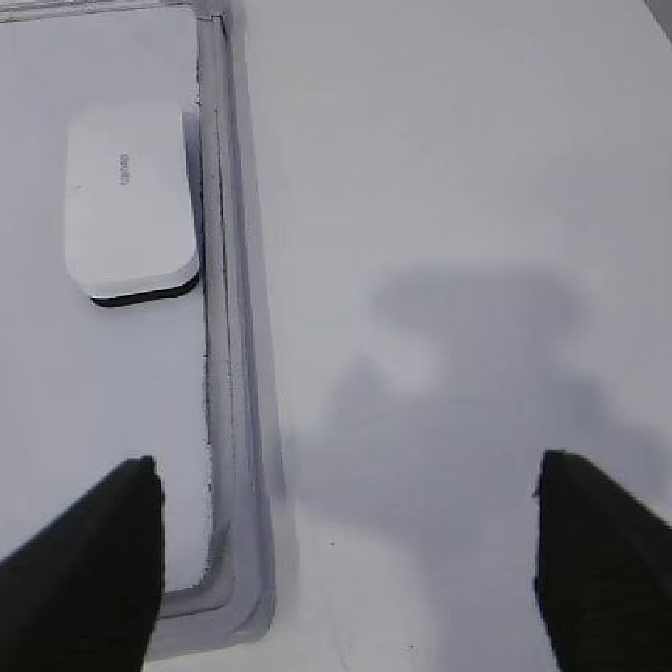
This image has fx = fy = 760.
(1) would 0.11 m of forward travel leave the gripper short of the white eraser
Solution: yep
(2) Determine the left-right offset of the white eraser from the fingertips. Round it. Reply in plain English.
Solution: With respect to the gripper tips, the lateral displacement of the white eraser is 0.10 m left.
